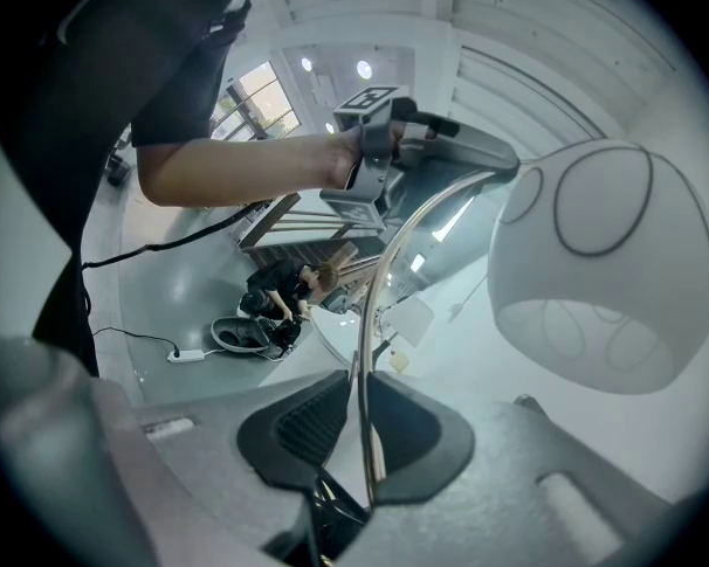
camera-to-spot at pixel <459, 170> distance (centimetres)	13.2
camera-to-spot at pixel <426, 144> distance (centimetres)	12.6
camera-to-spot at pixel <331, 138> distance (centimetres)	15.9
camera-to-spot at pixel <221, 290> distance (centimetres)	149.1
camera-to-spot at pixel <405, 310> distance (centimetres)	73.0
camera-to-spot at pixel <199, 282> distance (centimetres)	127.6
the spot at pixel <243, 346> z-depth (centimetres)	114.5
